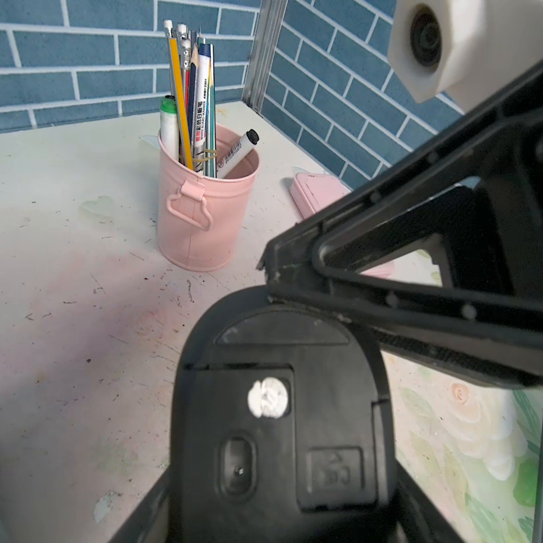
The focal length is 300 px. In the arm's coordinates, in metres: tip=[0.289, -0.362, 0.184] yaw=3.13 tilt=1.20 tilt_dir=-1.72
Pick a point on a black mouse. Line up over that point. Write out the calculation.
Black mouse: at (281, 375)
Going straight down, the gripper lands at: (202, 523)
Offset right in the image ~ -0.015 m, ignoring height (the point only appears right of the landing spot because of the viewpoint)
Offset up in the image ~ 0.007 m
Image right, in the arm's axes = (cos(yaw), sin(yaw)) = (cos(3.13), sin(3.13)) = (-1.000, 0.012)
Image up, in the arm's axes = (-sin(yaw), cos(yaw)) = (-0.012, -1.000)
Move = offset right * image right + offset up * image up = -0.015 * (-1.000, 0.012) + 0.007 * (-0.012, -1.000) = (0.015, -0.007) m
New position = tip + move = (0.289, -0.362) + (0.015, -0.007) = (0.304, -0.369) m
Length of the move = sqrt(0.015**2 + (-0.007)**2) = 0.017 m
Lined up to begin with (within 0.02 m)? 0.017 < 0.02, so yes
